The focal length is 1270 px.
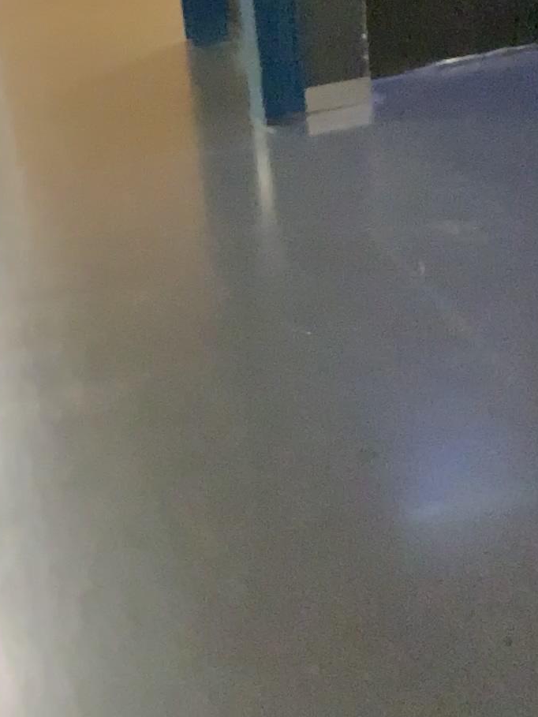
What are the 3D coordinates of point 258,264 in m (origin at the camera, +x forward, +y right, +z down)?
(3.27, -0.03, -0.24)

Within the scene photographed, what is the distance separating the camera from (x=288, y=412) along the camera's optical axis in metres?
2.66

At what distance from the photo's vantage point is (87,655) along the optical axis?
6.87 feet

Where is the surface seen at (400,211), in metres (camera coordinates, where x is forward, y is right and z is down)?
(3.47, 0.36, -0.40)

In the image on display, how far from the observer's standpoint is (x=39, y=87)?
4768mm

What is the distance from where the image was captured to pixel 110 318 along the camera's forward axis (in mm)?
3094

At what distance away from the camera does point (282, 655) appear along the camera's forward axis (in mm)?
2054

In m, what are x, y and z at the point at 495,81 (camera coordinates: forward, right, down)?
(4.36, 0.79, -0.96)

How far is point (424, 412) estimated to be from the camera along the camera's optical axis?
2604mm

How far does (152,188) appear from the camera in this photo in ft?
12.4

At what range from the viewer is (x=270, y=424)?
2630 mm

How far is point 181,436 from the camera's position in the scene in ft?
8.61
